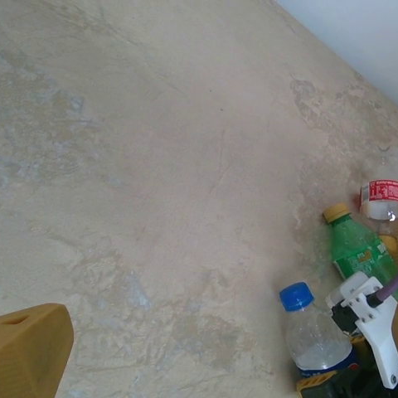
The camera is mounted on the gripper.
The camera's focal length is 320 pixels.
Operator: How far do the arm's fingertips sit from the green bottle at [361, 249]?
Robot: 32.5 cm
